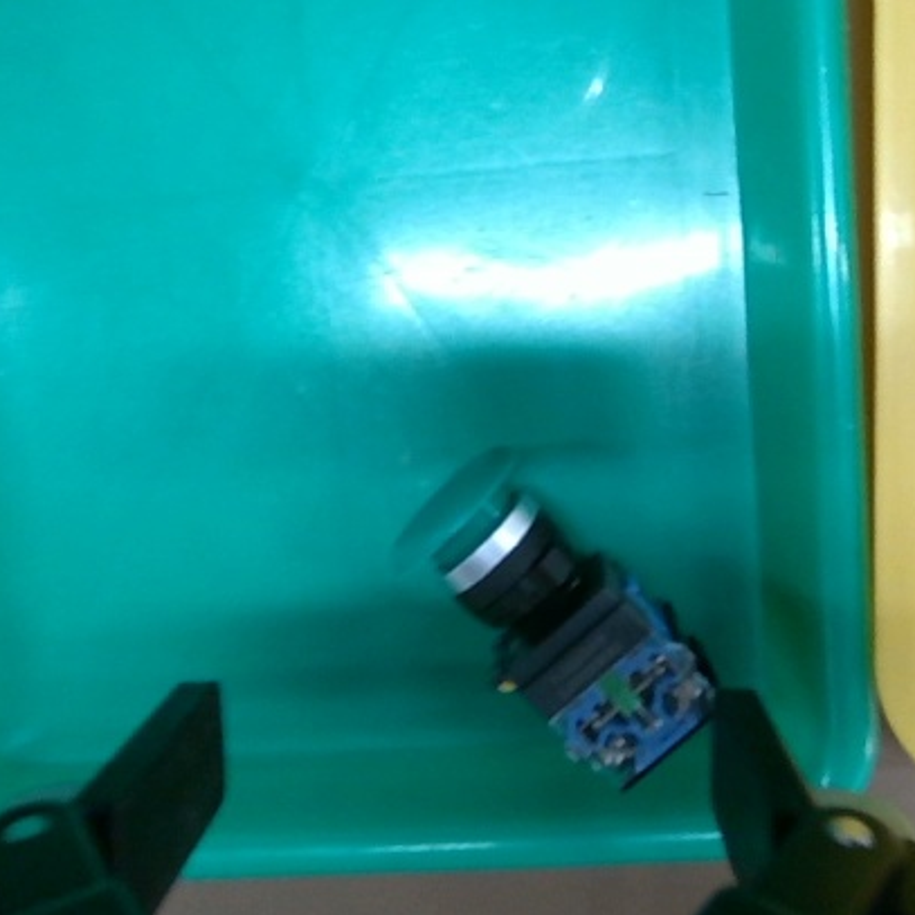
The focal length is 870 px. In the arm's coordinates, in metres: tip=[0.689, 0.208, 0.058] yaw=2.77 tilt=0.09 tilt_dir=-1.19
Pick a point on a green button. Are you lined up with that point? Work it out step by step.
Green button: at (563, 641)
Where the gripper would land: (496, 643)
Offset right in the picture ≈ 0.015 m
Offset up in the picture ≈ 0.003 m
Picture right, in the arm's axes = (cos(yaw), sin(yaw)) = (cos(2.77), sin(2.77)) = (-0.932, 0.363)
Picture up, in the arm's axes = (-sin(yaw), cos(yaw)) = (-0.363, -0.932)
Move = offset right × picture right + offset up × picture up = 0.015 × (-0.932, 0.363) + 0.003 × (-0.363, -0.932) = (-0.015, 0.003) m
New position = tip + move = (0.689, 0.208) + (-0.015, 0.003) = (0.674, 0.211) m
Length of the move = √((-0.015)² + 0.003²) = 0.015 m
Lined up (within 0.02 m)? 0.015 < 0.02, so yes
